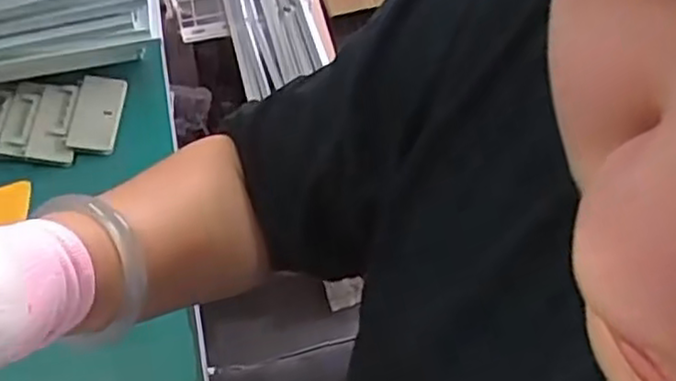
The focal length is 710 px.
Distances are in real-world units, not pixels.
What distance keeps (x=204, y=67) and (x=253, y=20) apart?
41.3 centimetres

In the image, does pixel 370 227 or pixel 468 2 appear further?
pixel 370 227

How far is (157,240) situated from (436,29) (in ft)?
0.61

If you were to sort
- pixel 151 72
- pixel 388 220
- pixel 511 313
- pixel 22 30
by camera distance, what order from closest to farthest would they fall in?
1. pixel 511 313
2. pixel 388 220
3. pixel 22 30
4. pixel 151 72

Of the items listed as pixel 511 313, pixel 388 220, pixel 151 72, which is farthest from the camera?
pixel 151 72

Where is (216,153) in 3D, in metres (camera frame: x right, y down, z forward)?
(-0.075, -0.023, 0.439)

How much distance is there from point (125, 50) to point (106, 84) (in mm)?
56

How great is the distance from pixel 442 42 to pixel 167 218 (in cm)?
17.9

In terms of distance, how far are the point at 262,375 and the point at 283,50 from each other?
0.48m

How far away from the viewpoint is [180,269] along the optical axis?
39.5 centimetres

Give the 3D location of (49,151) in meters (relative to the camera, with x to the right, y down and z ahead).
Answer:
(-0.261, -0.035, 0.635)

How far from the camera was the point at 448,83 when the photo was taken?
30.0 cm

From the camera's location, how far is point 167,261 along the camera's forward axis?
0.39 metres

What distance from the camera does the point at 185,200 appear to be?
403mm

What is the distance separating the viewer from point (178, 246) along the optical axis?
39.5 cm

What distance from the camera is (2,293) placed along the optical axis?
0.818 ft

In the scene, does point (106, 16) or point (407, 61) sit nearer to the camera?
point (407, 61)

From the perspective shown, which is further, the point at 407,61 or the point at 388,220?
the point at 388,220

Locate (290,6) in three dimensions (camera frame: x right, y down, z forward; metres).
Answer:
(-0.067, -0.261, 1.009)

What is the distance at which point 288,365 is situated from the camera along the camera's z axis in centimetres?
72.2

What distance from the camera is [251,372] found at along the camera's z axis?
714 mm

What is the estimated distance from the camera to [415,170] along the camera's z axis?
0.32 meters

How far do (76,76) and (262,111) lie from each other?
0.31 meters
